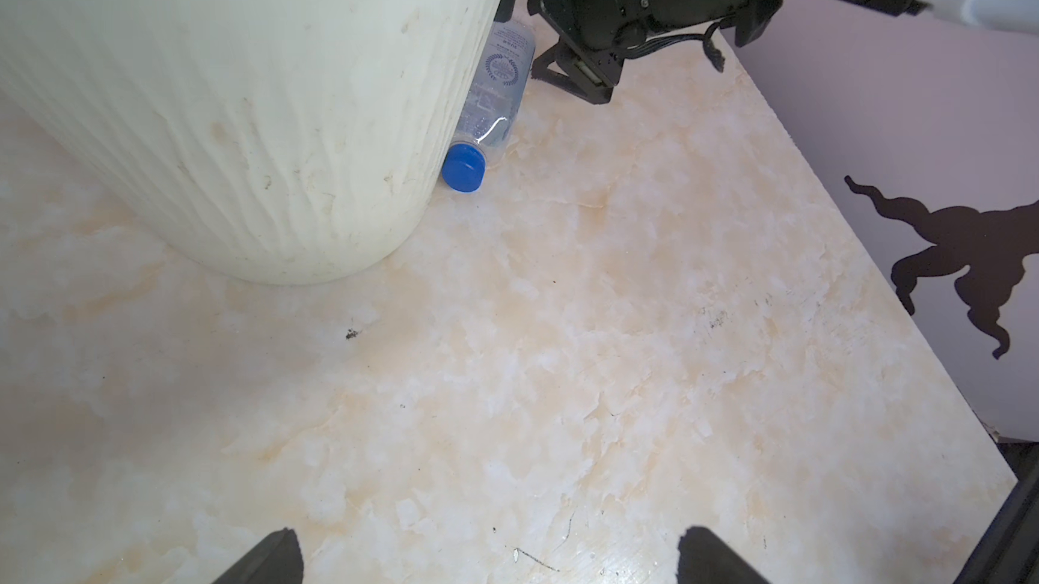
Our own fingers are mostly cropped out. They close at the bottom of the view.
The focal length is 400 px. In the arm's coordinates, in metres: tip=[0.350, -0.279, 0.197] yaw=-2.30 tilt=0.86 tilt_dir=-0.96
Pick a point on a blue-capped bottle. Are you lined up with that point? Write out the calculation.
Blue-capped bottle: pixel (508, 50)
Spot straight below the gripper: (408, 515)
Offset right in the image: about 0.054 m
Offset up in the image: about 0.324 m
Image right, in the arm's axes = (cos(yaw), sin(yaw)) = (cos(-2.30), sin(-2.30)) = (-0.666, -0.746)
Image up, in the arm's axes = (-sin(yaw), cos(yaw)) = (0.746, -0.666)
Move = offset right * image right + offset up * image up = 0.054 * (-0.666, -0.746) + 0.324 * (0.746, -0.666) = (0.206, -0.256) m
Goal = tip + move = (0.350, -0.279) + (0.206, -0.256) = (0.556, -0.535) m
Length of the move = sqrt(0.206^2 + (-0.256)^2) = 0.329 m
Lined up (within 0.02 m)? 0.329 >= 0.02, so no
